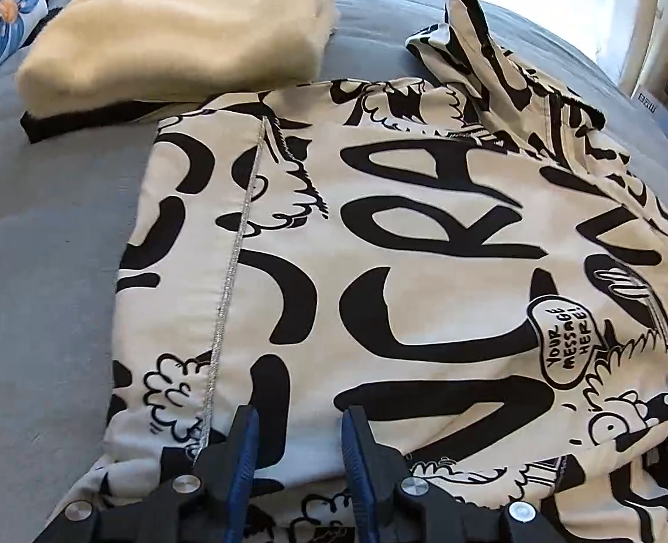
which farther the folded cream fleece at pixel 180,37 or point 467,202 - The folded cream fleece at pixel 180,37.
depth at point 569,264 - 17.0 cm.
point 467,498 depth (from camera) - 10.4 cm.
